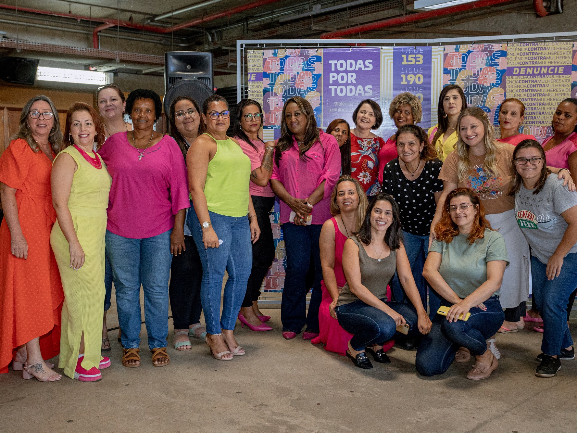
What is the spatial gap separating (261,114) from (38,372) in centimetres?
199

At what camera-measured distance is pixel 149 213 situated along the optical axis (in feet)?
9.43

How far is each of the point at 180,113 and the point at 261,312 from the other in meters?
1.81

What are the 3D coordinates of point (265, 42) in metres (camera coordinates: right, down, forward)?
(-0.18, -1.37, 4.23)

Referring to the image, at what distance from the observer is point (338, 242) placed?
319 centimetres

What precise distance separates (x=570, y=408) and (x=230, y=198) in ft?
6.45

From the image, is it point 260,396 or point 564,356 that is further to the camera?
point 564,356

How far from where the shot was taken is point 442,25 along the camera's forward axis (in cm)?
802

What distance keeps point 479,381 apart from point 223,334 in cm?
147

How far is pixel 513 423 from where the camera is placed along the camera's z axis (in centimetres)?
230

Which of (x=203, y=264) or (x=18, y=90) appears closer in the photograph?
(x=203, y=264)

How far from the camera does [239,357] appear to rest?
10.4 ft

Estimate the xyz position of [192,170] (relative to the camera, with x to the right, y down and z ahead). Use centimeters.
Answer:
(-52, -25, 292)

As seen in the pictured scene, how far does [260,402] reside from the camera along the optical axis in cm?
254

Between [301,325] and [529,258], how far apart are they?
1.49m

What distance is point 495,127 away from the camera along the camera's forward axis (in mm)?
4193

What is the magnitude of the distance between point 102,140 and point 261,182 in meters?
1.01

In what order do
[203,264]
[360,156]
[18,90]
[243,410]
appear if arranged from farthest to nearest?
[18,90]
[360,156]
[203,264]
[243,410]

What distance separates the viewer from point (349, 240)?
303 centimetres

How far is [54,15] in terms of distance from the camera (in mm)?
8874

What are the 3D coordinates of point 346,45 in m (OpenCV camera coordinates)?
(0.66, -1.93, 6.08)

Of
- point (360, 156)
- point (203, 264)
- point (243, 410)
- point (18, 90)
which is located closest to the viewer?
point (243, 410)

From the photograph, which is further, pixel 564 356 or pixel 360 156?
pixel 360 156
